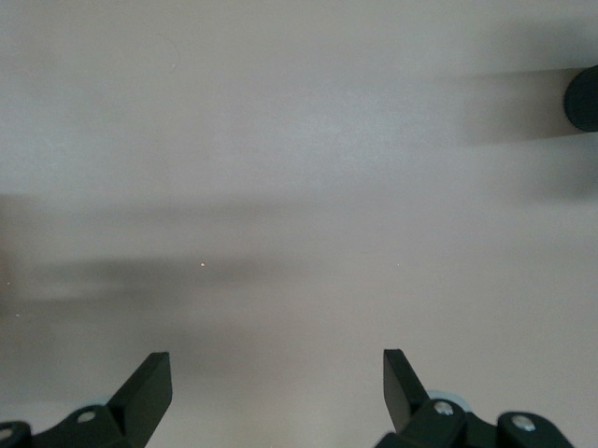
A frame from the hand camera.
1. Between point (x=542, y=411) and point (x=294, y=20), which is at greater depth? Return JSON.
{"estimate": "point (x=542, y=411)"}
